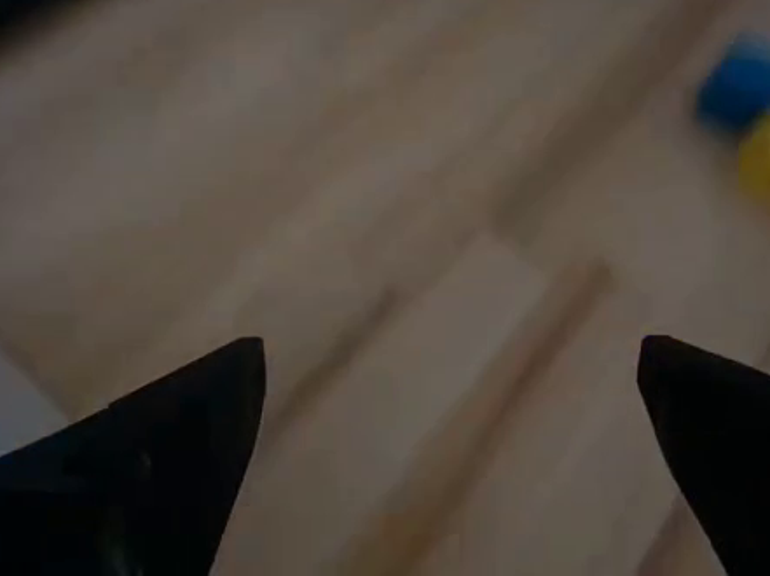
### Robot, how far forward along the approach axis is the blue block @ (x=749, y=77) from your fingertips? [mm] A rough figure will do. Tell me briefly.
Something like 196 millimeters.

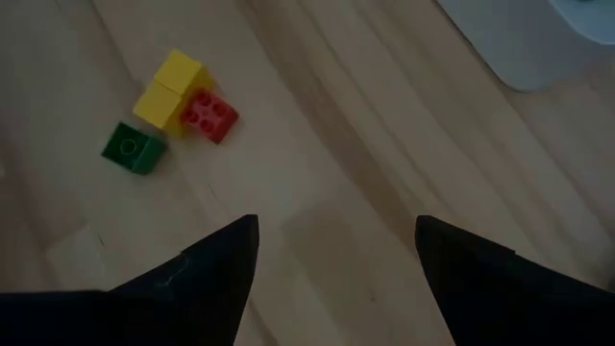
### Robot, how far forward along the approach axis is the green block @ (x=135, y=149) from your fingertips? [mm] A rough figure will do. Tell me briefly.
Something like 138 millimeters.

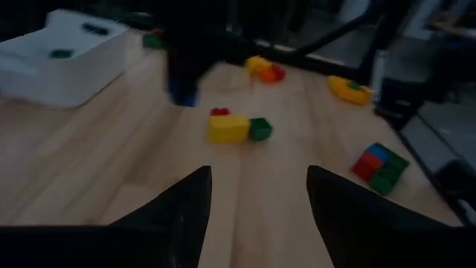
### Robot, how far forward along the approach axis is the small blue block @ (x=375, y=150) from your fingertips? [mm] A rough figure will do. Tell me briefly.
Something like 274 millimeters.

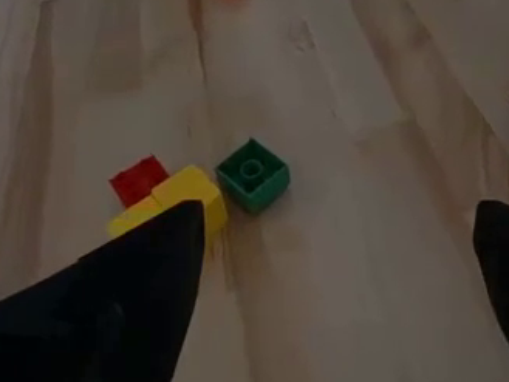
### Robot, how far forward along the approach axis is the green block @ (x=252, y=172) from your fingertips? [mm] A rough figure will do. Tell me briefly.
Something like 184 millimeters.

